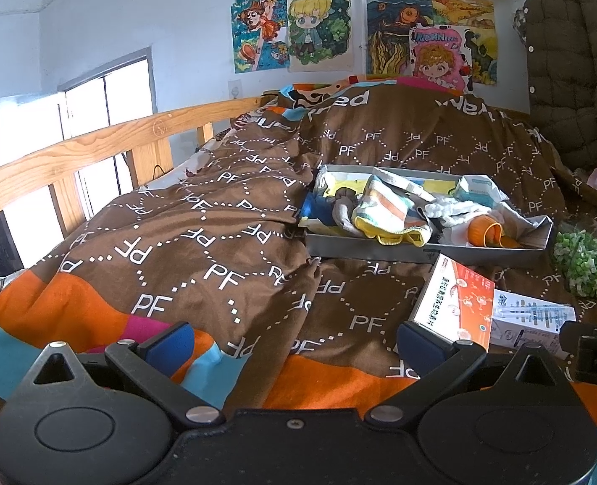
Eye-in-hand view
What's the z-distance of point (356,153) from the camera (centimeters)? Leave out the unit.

64.9

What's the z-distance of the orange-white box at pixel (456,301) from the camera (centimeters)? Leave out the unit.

27.2

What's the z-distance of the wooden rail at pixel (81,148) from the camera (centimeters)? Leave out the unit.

40.1

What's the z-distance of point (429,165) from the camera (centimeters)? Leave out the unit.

62.2

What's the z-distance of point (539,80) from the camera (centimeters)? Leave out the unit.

65.6

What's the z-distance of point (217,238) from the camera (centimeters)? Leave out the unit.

35.5

